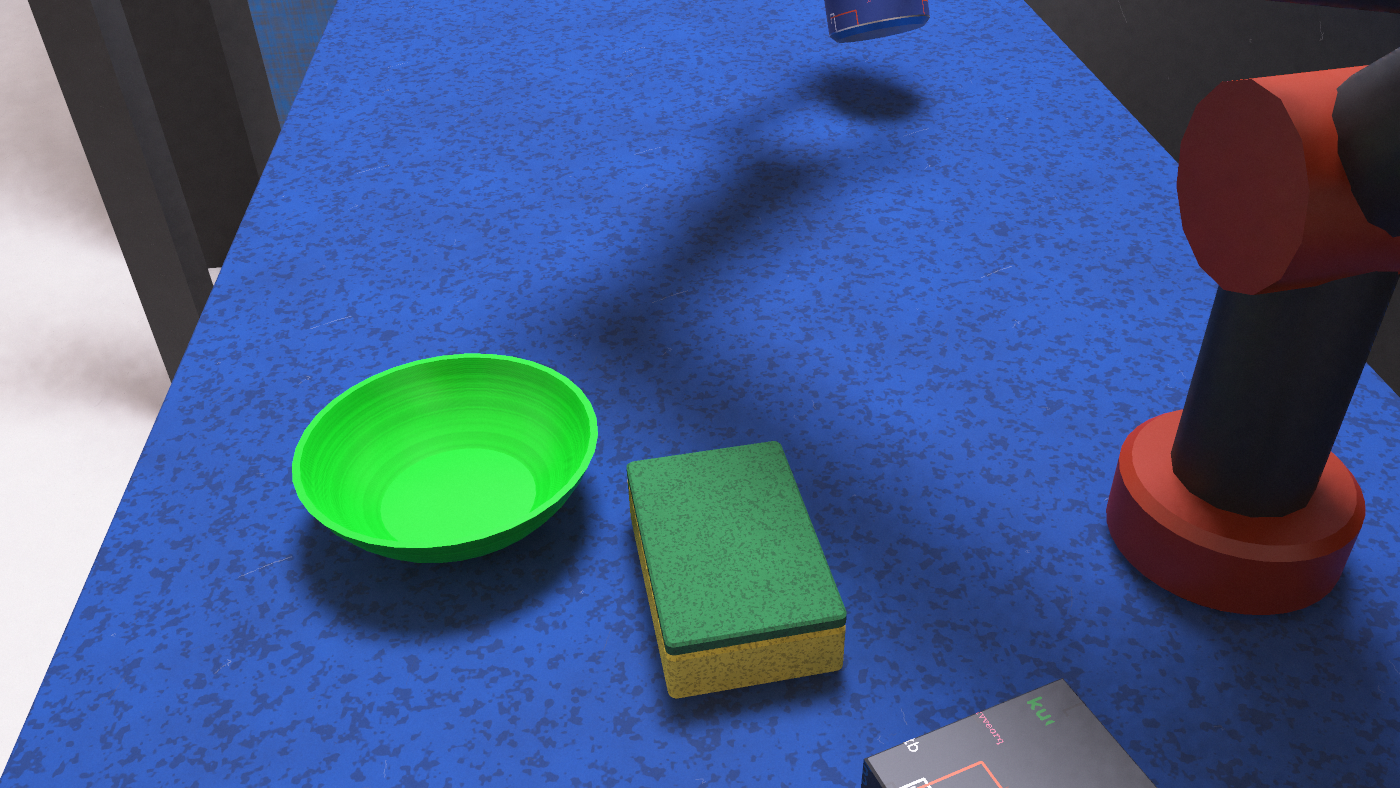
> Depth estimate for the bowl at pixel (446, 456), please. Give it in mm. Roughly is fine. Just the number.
505
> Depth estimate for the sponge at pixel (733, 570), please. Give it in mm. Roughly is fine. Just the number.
412
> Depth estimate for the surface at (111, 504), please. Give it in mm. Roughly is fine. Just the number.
1714
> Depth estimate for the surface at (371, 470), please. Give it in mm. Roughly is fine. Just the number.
490
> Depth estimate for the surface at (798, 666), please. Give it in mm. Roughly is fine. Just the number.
404
